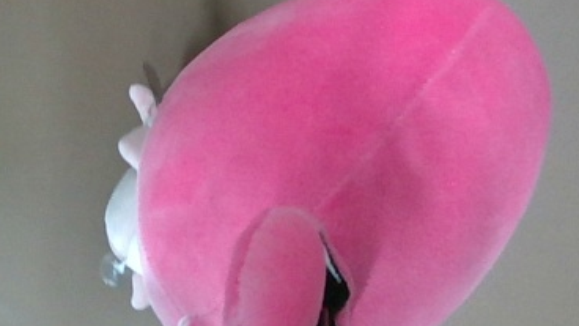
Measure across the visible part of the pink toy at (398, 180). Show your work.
True span ~ 15.2 cm
Endpoints: (157, 315), (550, 95)
Span in the image = sqrt((550 - 157)**2 + (315 - 95)**2) = 450 px
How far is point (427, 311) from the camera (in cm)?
18.8
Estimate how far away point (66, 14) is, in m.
0.539
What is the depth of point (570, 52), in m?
0.420
